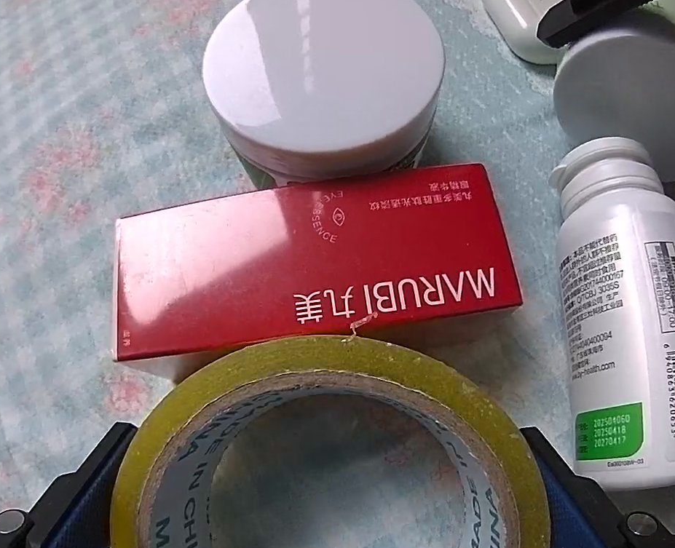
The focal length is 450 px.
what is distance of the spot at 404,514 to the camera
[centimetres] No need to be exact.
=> 12
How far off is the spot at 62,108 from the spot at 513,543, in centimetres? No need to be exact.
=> 24
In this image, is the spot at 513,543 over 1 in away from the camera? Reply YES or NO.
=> YES
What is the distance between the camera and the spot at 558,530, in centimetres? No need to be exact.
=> 8
